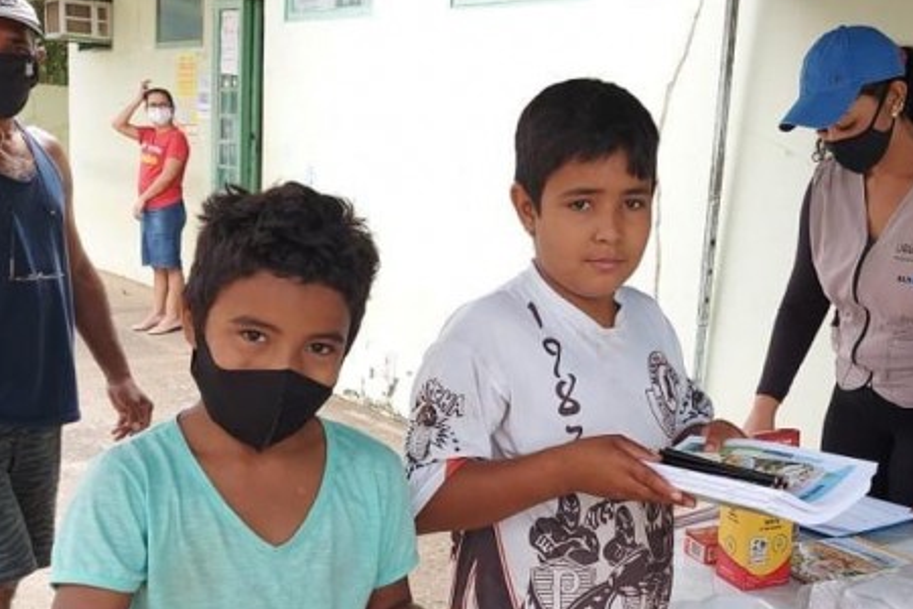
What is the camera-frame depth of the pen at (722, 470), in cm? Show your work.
Edges: (658, 453), (787, 480)
True size across the line of sight ≈ 18.2 cm
Apparent size = sqrt((787 - 658)^2 + (480 - 453)^2) = 132 px
Focal length ≈ 1110 px
Depth = focal length * true size / apparent size = 1110 * 18.2 / 132 = 153.0 cm
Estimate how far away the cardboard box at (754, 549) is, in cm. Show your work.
Edges: (750, 510), (750, 591)
True size across the line of sight ≈ 14.9 cm
Apparent size = 591 - 510 = 81 px
Depth = focal length * true size / apparent size = 1110 * 14.9 / 81 = 204.2 cm
